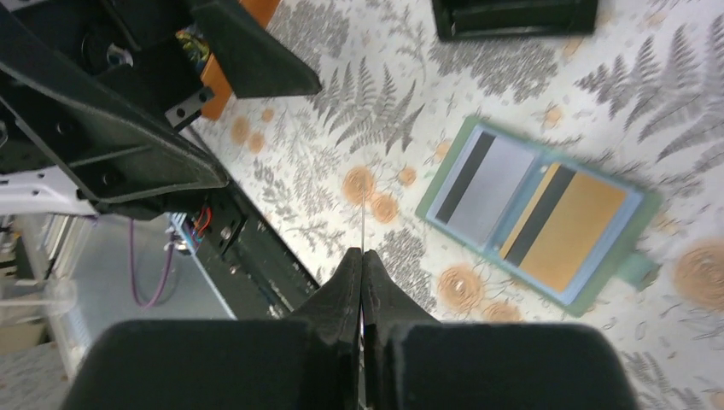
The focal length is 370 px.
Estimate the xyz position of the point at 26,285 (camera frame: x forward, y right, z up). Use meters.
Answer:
(0.759, -0.705, -0.159)

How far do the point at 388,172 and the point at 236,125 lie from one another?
252mm

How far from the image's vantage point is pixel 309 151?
17.00 inches

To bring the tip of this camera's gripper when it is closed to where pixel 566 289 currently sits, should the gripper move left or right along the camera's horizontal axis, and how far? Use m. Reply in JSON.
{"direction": "right", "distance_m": 0.150}

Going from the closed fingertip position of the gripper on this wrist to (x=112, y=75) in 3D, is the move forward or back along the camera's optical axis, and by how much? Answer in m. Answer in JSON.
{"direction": "forward", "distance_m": 0.040}

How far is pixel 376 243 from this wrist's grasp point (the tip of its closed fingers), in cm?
22.7

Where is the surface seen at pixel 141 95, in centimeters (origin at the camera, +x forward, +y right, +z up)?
(20.2, -12.4, 6.3)

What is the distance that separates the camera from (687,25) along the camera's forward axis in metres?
0.254

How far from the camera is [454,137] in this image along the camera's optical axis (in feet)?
1.110

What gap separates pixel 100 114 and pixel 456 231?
259mm

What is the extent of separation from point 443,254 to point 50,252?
0.949 meters

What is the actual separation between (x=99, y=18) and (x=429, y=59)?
0.265 m

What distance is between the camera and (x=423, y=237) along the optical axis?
0.347m

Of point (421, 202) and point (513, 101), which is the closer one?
point (513, 101)

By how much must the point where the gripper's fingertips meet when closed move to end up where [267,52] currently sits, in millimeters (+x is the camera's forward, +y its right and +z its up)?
(61, -55, 108)

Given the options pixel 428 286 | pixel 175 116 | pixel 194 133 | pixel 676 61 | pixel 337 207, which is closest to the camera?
pixel 175 116

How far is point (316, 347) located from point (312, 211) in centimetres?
38.8

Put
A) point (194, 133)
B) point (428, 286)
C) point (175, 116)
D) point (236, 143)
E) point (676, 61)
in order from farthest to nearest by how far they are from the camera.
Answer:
1. point (194, 133)
2. point (236, 143)
3. point (428, 286)
4. point (676, 61)
5. point (175, 116)

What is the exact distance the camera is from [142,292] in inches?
23.86

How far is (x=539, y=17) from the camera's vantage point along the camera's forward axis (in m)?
0.271

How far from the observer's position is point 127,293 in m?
0.636

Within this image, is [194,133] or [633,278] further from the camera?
[194,133]

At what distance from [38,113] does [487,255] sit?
298mm

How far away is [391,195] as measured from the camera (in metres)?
0.370

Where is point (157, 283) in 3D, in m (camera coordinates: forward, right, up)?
(0.581, -0.330, -0.117)

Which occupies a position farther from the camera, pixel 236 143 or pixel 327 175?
pixel 236 143

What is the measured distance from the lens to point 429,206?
1.125 ft
